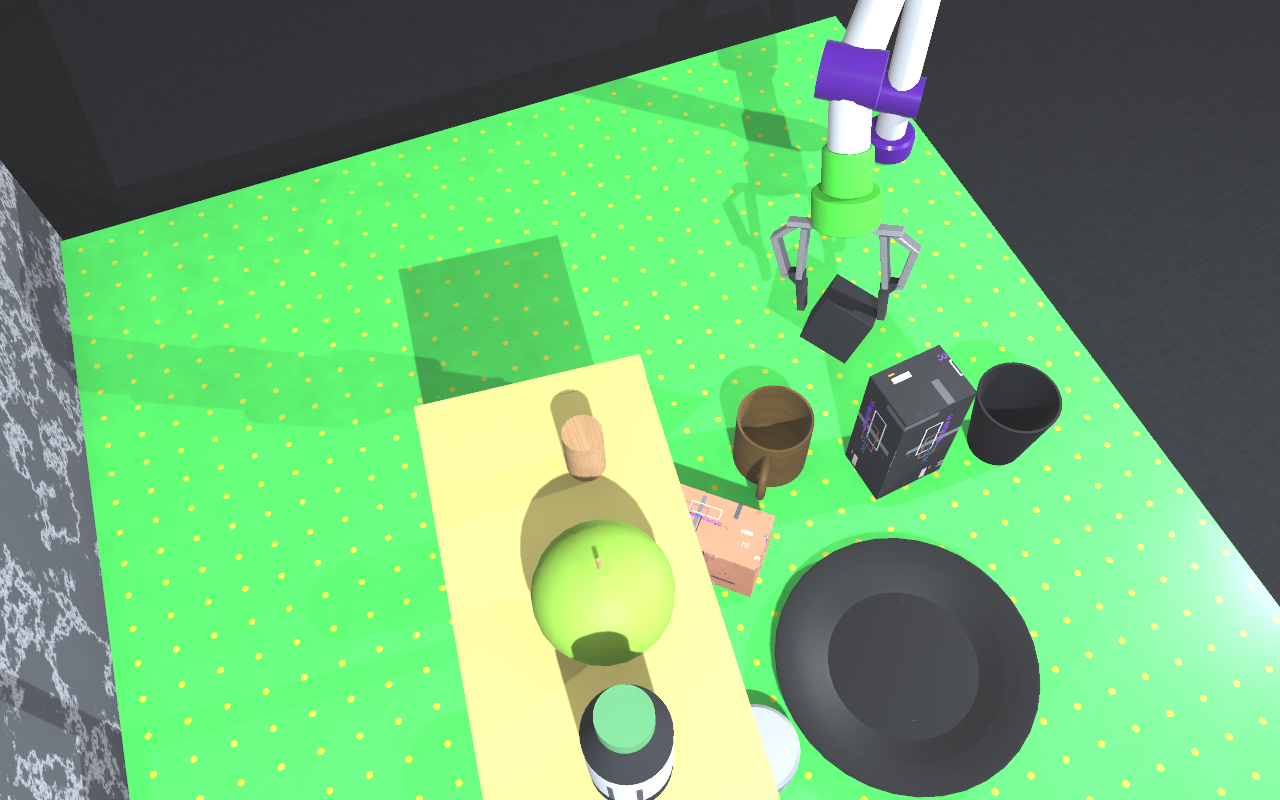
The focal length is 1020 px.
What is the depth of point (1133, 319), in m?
2.052
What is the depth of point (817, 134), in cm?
145.8
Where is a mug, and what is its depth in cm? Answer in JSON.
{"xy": [773, 429], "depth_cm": 120.7}
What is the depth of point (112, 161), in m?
2.344
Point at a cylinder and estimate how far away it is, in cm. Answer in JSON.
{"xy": [584, 447], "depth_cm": 63.8}
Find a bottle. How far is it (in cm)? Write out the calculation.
Position in the image: (628, 743)
Endpoints: (580, 742), (673, 742)
Size in the image = 673 - 580 = 93 px
Real size ≈ 4.6 cm
Distance from the camera = focal length × real size / size in the image = 1020 × 4.6 / 93 = 50.5 cm
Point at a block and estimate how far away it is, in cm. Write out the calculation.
Position in the image: (841, 319)
Endpoints: (823, 349), (860, 288)
Size in the image = √((860 - 823)² + (349 - 288)²) = 71 px
Real size ≈ 7.8 cm
Distance from the camera = focal length × real size / size in the image = 1020 × 7.8 / 71 = 112.1 cm
